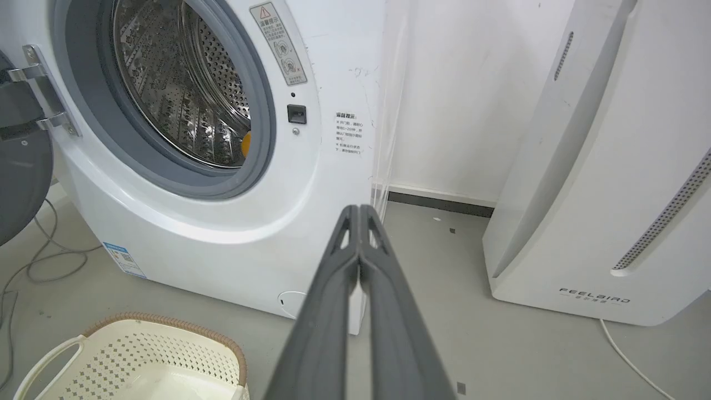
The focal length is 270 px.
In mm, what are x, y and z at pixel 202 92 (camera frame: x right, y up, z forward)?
(-364, 257, 647)

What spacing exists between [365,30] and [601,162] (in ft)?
1.357

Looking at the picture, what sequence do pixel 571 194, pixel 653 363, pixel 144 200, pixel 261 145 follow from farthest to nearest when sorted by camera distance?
pixel 653 363, pixel 144 200, pixel 571 194, pixel 261 145

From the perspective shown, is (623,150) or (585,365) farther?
(585,365)

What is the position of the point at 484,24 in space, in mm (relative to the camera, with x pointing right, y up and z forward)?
(308, 414, 631)

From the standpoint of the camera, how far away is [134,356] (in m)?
0.499

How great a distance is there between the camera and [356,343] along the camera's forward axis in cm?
58.2

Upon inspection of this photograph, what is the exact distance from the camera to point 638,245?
47.2 cm

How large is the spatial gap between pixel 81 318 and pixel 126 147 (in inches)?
18.47

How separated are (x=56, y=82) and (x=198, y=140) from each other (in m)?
0.266

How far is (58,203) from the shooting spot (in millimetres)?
934

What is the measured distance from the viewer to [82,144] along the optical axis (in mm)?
455

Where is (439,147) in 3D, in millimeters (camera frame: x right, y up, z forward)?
(257, 157, 826)

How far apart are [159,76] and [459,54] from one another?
2.227 feet

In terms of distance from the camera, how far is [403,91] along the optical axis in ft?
2.485

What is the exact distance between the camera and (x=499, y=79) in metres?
0.688

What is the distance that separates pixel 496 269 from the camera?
2.174 ft

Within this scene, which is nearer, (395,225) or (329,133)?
(329,133)

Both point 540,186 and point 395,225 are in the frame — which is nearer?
point 540,186

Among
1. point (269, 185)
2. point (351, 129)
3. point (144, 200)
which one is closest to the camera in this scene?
point (351, 129)

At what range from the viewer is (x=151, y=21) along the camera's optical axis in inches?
19.17

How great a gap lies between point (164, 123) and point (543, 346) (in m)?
0.937

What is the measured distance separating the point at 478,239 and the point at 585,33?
1.926 ft
